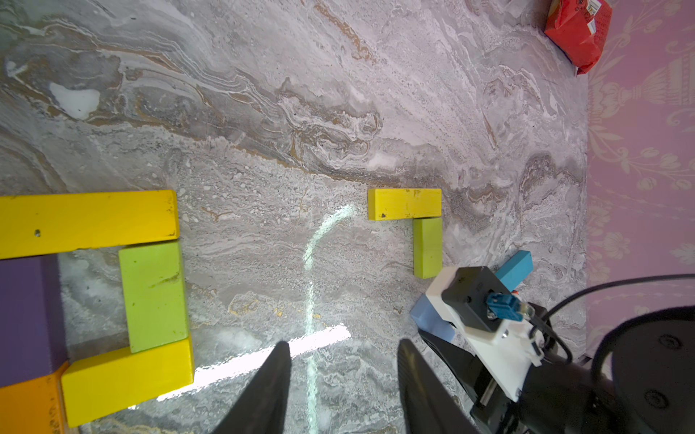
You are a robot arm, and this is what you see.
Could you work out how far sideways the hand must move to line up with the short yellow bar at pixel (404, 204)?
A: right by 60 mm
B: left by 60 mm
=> A
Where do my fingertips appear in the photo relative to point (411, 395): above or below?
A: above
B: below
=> A
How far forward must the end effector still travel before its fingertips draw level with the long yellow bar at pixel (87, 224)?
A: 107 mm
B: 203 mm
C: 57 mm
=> C
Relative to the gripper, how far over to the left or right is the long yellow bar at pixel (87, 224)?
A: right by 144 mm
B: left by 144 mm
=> B
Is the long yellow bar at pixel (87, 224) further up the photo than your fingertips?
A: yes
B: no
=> A
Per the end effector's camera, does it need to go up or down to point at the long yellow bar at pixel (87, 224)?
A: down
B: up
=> B
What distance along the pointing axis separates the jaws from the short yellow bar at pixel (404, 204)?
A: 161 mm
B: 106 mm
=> A
